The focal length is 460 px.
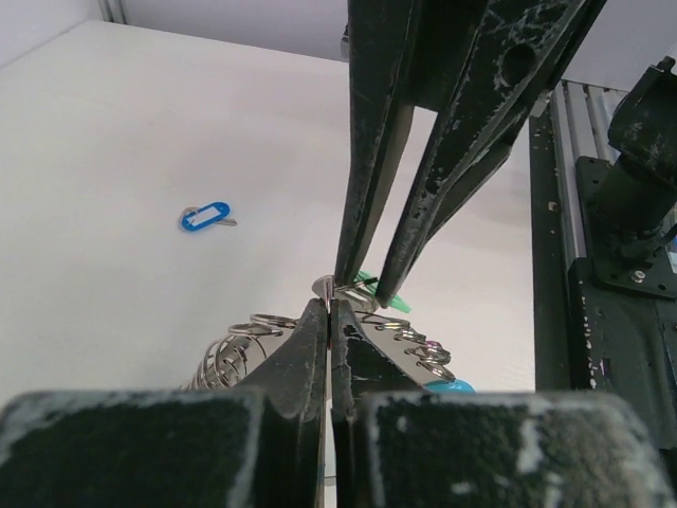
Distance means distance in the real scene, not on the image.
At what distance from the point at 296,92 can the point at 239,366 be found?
1.680 ft

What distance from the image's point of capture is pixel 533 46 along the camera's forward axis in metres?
0.11

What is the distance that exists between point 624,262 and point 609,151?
20.5cm

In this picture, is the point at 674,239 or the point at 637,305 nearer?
the point at 637,305

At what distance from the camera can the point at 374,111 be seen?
0.13 metres

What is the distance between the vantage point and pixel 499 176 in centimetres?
50.7

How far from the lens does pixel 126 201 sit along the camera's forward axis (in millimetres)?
442

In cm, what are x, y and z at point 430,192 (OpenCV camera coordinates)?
(2.6, -1.7, 12.9)

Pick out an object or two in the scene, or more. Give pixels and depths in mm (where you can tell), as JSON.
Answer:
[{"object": "table", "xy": [43, 159], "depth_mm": 478}, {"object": "blue-tagged key", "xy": [204, 217], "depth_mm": 426}, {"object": "keyring", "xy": [244, 344]}]

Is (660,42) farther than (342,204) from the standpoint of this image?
Yes

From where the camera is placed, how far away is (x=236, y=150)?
0.51 metres

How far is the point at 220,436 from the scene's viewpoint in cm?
3.2

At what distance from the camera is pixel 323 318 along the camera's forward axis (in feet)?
0.41

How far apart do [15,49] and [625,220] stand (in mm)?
781

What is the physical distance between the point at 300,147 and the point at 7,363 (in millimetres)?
341

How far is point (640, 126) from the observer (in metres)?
0.37

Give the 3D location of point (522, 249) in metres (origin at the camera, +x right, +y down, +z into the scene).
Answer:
(0.173, -0.005, 0.430)

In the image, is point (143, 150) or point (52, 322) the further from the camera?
point (143, 150)
